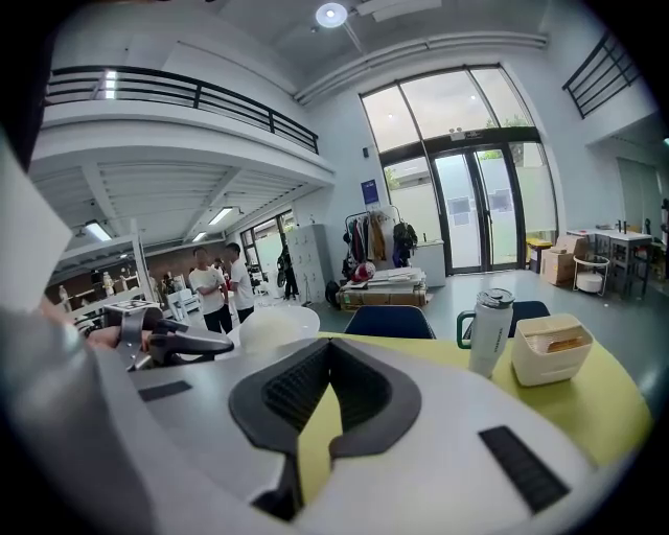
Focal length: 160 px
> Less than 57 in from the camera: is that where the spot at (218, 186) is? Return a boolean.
False
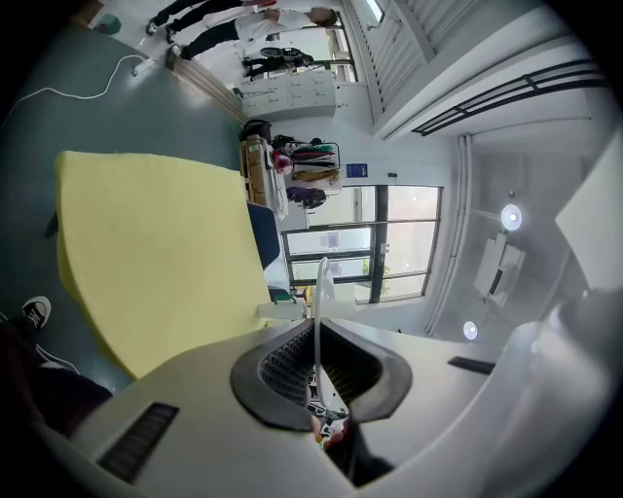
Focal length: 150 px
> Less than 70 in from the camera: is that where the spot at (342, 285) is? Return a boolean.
False
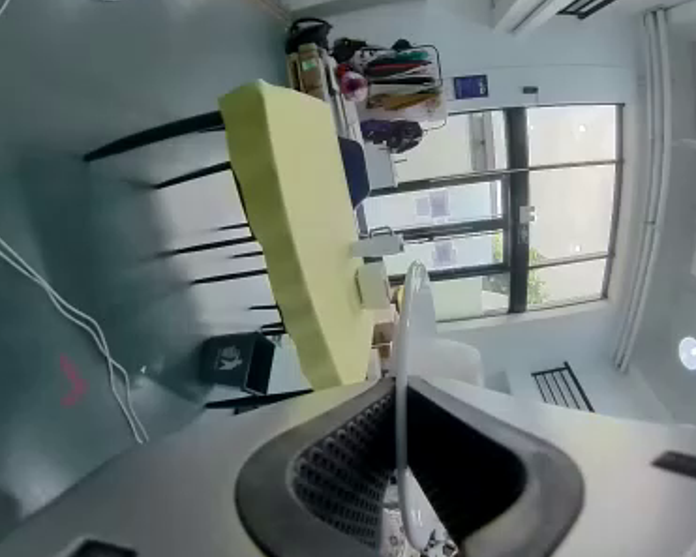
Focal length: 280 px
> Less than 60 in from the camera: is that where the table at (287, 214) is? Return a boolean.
True
